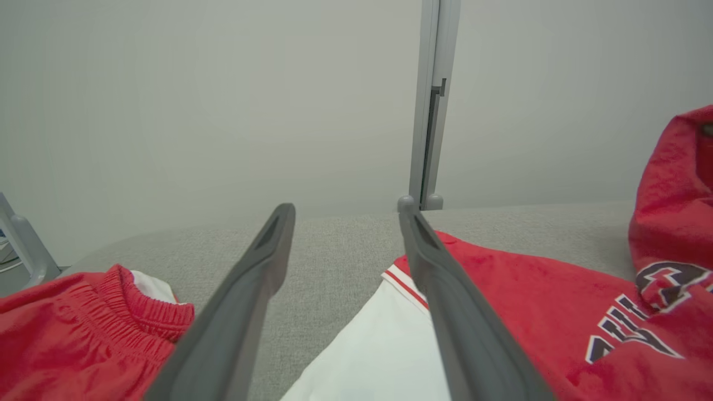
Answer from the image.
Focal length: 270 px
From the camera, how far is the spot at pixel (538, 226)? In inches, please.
12.6 inches
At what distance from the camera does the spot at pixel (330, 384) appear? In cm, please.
16.8 centimetres
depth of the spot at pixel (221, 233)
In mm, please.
347 millimetres
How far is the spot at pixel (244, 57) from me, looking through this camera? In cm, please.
49.9 centimetres
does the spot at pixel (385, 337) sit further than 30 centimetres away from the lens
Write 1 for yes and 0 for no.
0
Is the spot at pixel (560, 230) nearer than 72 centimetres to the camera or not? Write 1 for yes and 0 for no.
1
